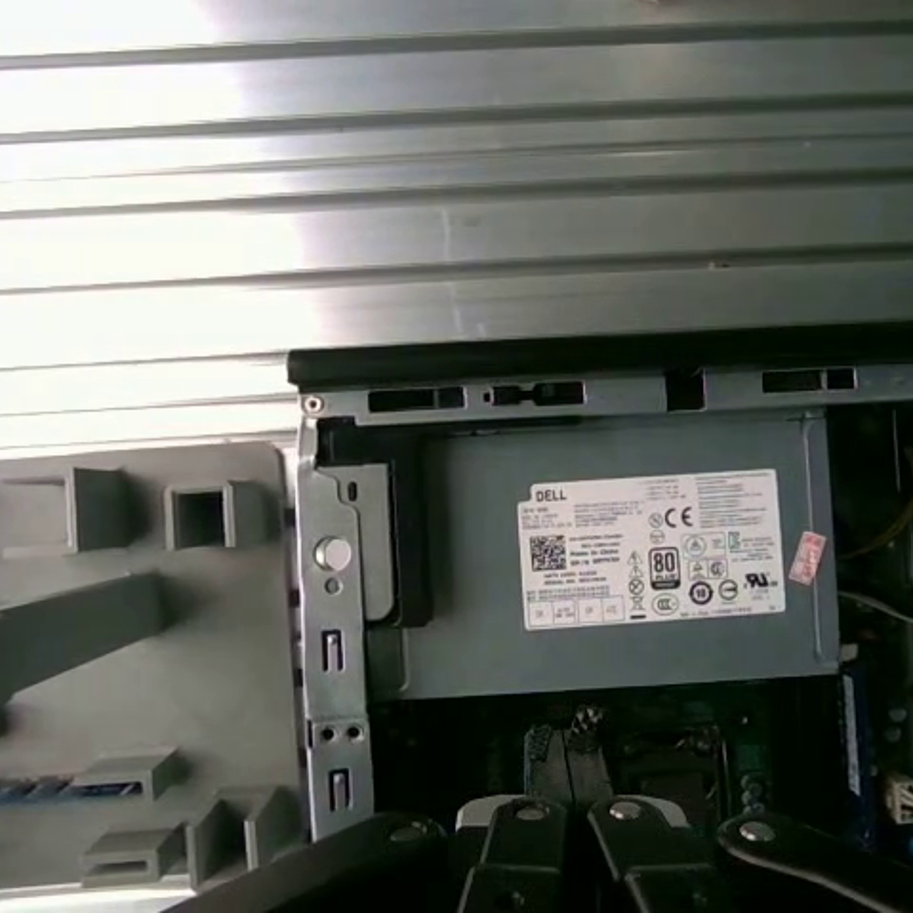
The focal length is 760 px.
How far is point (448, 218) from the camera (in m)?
0.381
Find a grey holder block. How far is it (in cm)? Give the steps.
Location: (96, 494)
Opposite edges: (65, 472), (69, 555)
Size in the image = √((69 − 65)² + (555 − 472)²) = 83 px
Physical size ≈ 3.7 cm
Distance = focal length × physical size / size in the image = 760 × 3.7 / 83 = 33.9 cm
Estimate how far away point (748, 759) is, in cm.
36.0
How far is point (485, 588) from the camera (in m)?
0.220
